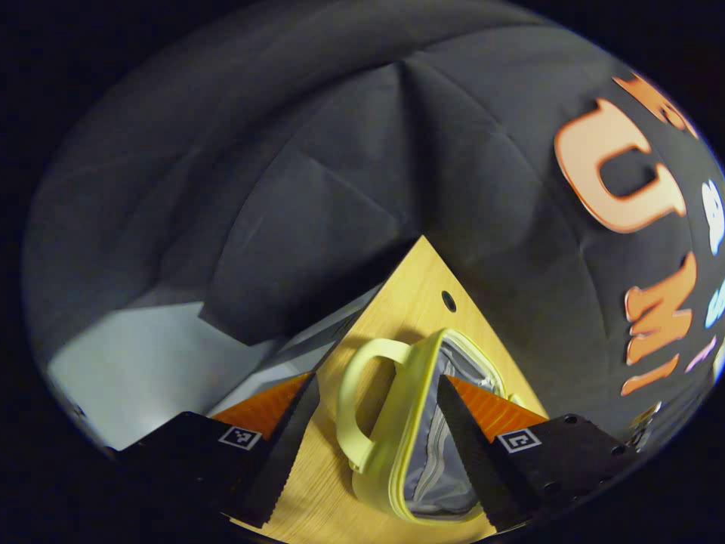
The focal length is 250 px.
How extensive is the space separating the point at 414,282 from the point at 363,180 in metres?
0.319

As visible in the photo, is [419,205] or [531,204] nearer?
[531,204]

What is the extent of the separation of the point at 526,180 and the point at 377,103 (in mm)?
396

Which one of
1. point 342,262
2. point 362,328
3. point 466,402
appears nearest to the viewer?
point 466,402

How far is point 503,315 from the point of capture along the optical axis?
24.42 inches

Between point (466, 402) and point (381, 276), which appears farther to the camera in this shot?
point (381, 276)

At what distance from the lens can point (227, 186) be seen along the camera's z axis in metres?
0.512

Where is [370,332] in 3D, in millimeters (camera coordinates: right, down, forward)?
(9, 83, 287)

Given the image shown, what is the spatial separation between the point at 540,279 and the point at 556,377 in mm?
477

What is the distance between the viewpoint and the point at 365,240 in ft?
2.242

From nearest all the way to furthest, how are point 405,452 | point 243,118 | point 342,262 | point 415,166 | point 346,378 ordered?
point 405,452
point 346,378
point 243,118
point 415,166
point 342,262

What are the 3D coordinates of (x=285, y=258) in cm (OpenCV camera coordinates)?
(-23.2, -4.5, 69.5)

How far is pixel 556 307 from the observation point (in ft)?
1.667

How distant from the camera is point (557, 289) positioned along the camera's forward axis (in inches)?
19.15

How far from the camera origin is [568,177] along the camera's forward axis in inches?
13.97

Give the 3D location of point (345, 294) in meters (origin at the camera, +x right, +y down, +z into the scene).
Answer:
(-0.059, 0.086, 0.821)

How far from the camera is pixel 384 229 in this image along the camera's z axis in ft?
2.173

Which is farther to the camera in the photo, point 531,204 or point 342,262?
point 342,262

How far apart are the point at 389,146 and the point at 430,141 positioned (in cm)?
9.8

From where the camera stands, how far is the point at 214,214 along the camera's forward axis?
0.558 meters

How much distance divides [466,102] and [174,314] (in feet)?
4.339

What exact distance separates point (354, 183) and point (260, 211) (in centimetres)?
26.3

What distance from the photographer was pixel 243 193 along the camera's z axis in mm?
543
